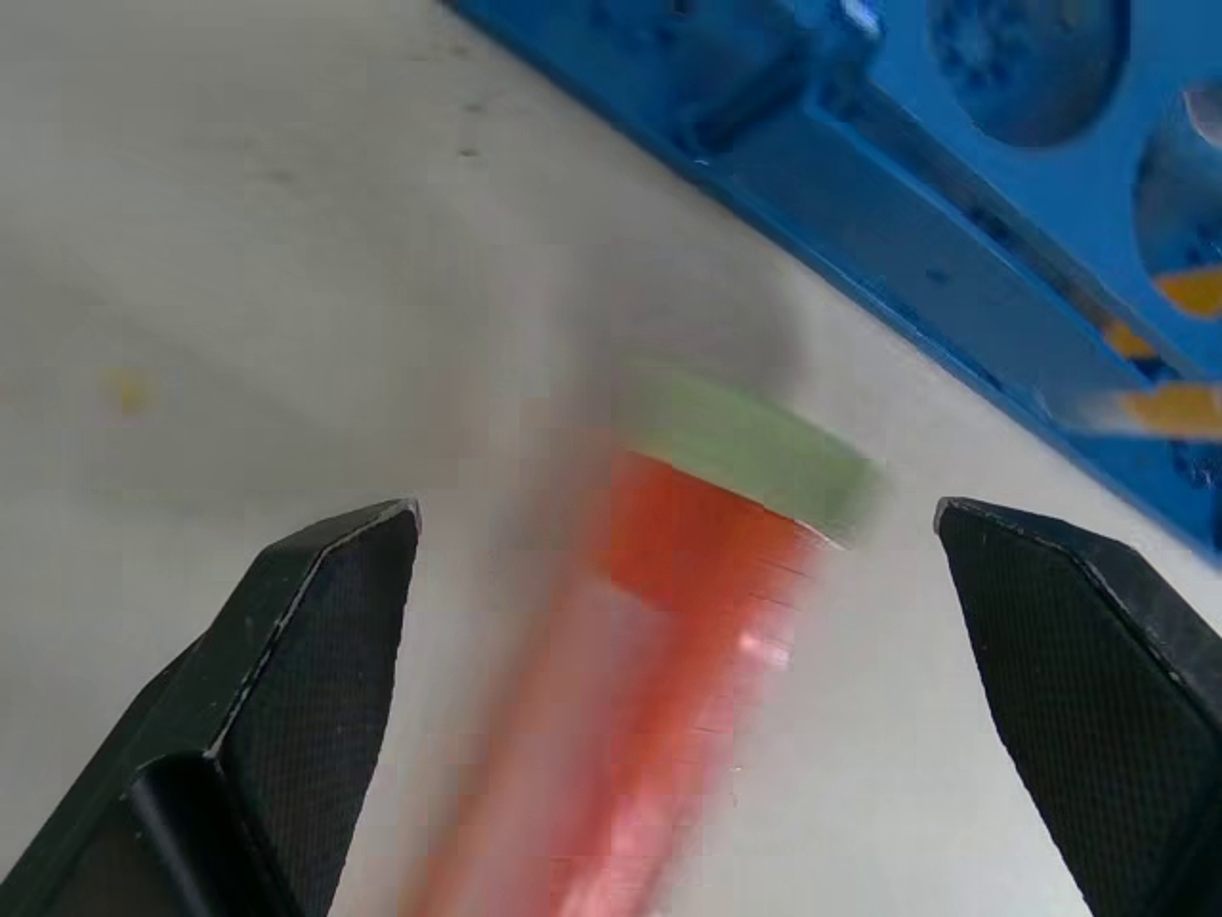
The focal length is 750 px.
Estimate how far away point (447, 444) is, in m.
0.11
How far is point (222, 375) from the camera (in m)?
0.10
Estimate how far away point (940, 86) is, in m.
0.08
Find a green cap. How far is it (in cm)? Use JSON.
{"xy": [732, 440], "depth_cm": 12.5}
